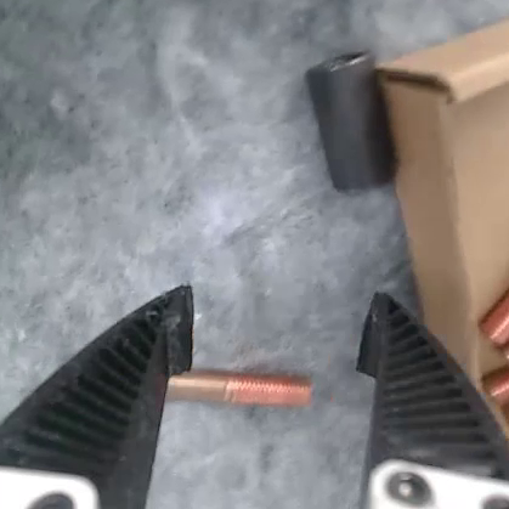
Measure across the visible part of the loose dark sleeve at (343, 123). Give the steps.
Real size ≈ 1.9 cm
Edges: (319, 129), (387, 114)
Size in pixels = √((387 - 319)² + (129 - 114)²) = 70 px
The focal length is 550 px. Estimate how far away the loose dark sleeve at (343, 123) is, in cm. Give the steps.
Depth = focal length · real size / size in pixels = 550 · 1.9 / 70 = 14.9 cm
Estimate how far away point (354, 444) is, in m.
0.193
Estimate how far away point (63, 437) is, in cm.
8.4
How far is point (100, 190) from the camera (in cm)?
15.6
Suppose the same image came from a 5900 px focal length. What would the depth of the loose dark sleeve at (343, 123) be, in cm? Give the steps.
Depth = focal length · real size / size in pixels = 5900 · 1.9 / 70 = 160.1 cm
